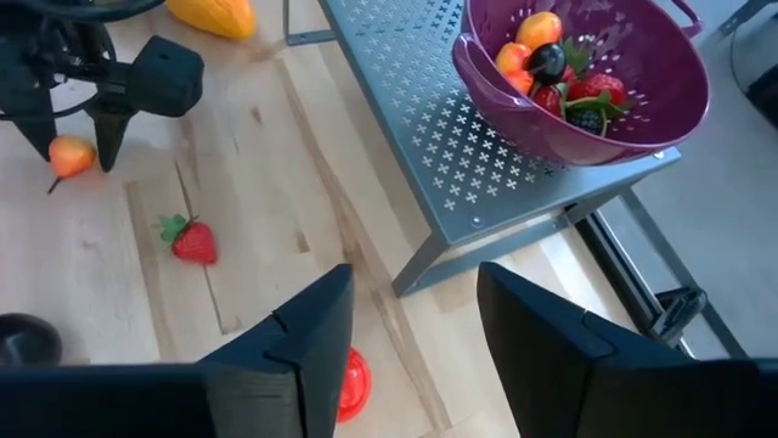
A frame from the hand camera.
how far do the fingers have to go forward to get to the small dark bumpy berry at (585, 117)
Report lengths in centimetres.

15.9 cm

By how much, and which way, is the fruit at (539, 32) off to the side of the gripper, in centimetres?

Right by 8.9 cm

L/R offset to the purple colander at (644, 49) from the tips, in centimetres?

Right by 16.1 cm

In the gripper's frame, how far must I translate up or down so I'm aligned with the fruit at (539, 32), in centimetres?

Up by 7.8 cm

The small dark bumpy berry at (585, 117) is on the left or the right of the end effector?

Right

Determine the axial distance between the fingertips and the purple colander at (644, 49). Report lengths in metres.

0.187 m

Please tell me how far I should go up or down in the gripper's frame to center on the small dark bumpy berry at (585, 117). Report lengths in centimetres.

Up by 2.7 cm

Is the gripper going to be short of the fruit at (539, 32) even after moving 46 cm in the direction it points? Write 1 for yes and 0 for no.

0

